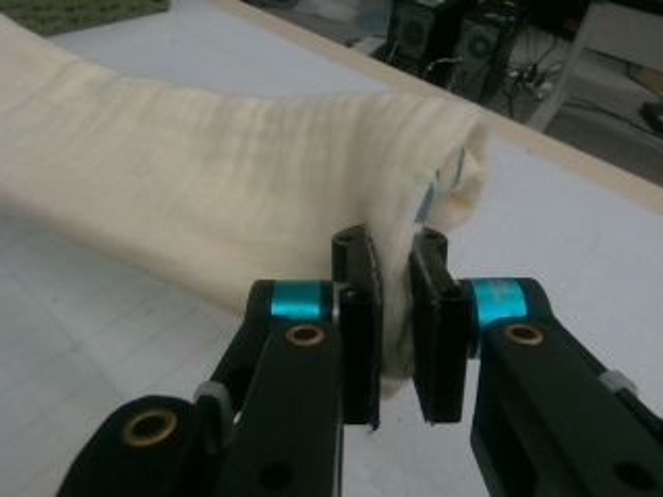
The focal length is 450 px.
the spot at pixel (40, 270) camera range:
221mm
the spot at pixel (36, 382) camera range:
183mm
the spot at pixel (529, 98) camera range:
1884mm
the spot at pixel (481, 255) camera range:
257mm
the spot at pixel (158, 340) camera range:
200mm
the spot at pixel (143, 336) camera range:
201mm
